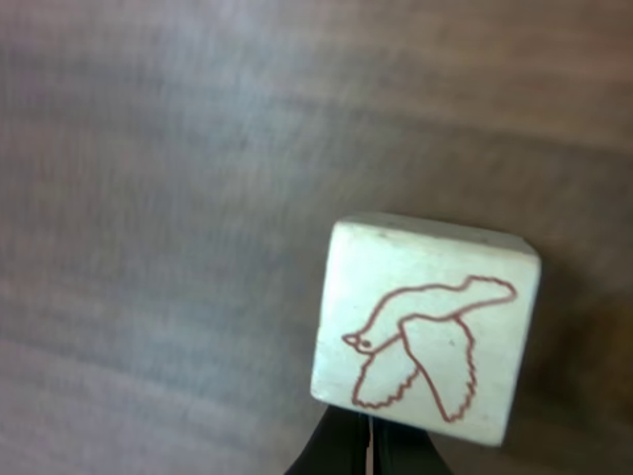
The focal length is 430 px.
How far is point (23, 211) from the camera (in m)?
0.12
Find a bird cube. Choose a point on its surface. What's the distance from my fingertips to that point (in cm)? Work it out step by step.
Where the fingertips would meet: pixel (369, 393), depth ≈ 9.5 cm
Bird cube: pixel (431, 283), depth ≈ 6.6 cm
Forward = object depth - fingertip depth = 6.6 - 9.5 = -2.9 cm
Right of the fingertips ≈ 1.0 cm
Down from the fingertips ≈ -2.8 cm
Total distance = sqrt(forward^2 + right^2 + down^2) = sqrt((-2.9)^2 + 1.0^2 + (-2.8)^2) = 4.2 cm
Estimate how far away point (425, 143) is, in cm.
8.9
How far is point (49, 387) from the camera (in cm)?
12.6
